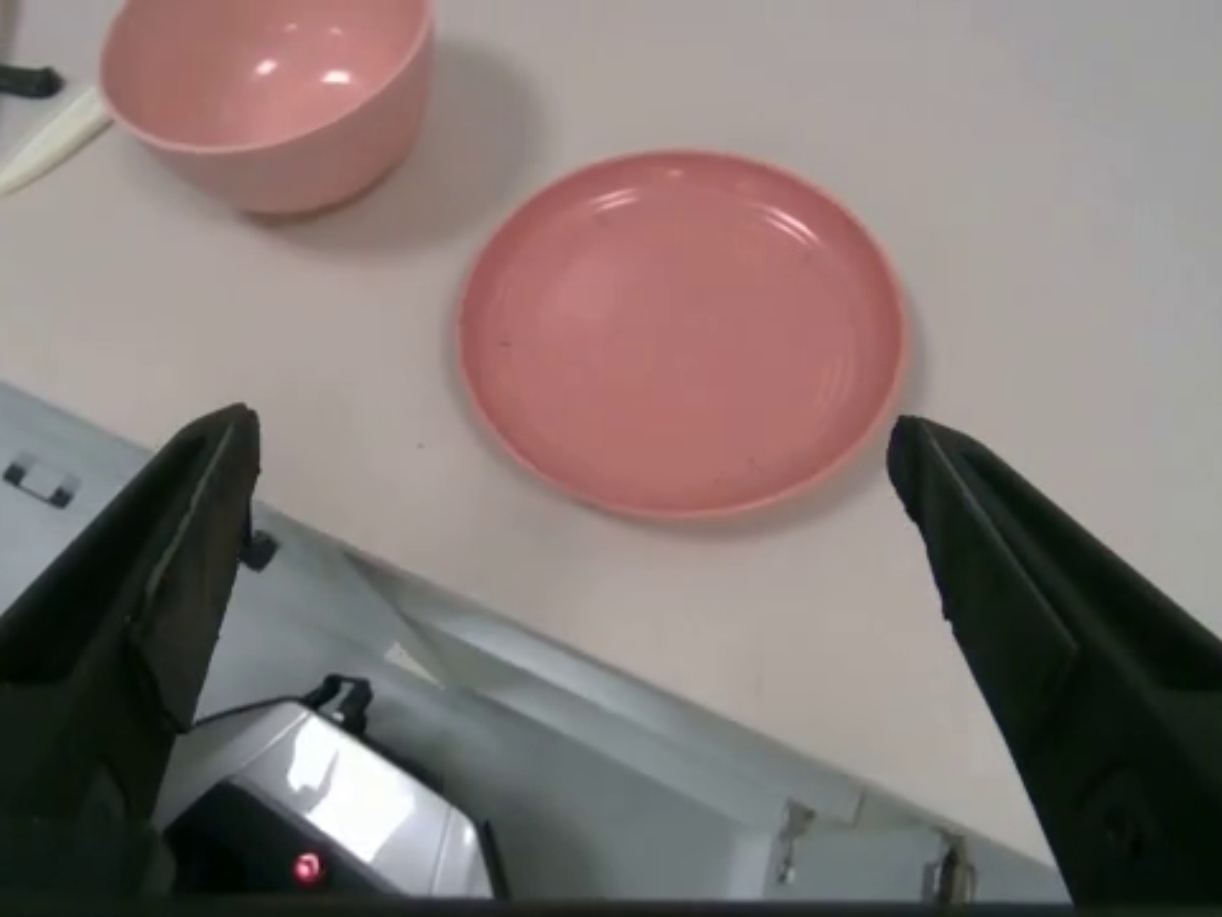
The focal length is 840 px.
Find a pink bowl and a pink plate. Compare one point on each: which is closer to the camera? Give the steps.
Pink bowl: at (271, 90), depth: about 42.6 cm
Pink plate: at (683, 317), depth: about 36.4 cm
Compare the depths: 36.4 < 42.6
Answer: pink plate
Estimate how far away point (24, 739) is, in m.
0.070
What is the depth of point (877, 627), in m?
0.297
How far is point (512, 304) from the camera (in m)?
0.369
